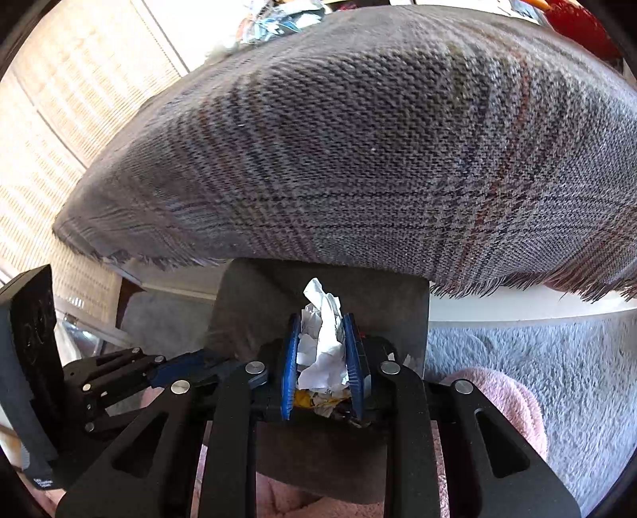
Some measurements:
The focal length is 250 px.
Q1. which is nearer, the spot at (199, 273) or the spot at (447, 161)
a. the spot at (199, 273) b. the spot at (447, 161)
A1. b. the spot at (447, 161)

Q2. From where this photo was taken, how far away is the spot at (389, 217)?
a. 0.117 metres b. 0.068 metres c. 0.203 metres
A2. a. 0.117 metres

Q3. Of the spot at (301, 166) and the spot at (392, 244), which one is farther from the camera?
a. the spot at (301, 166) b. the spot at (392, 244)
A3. b. the spot at (392, 244)

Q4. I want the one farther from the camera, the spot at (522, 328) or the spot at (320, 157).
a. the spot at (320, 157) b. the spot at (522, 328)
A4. b. the spot at (522, 328)

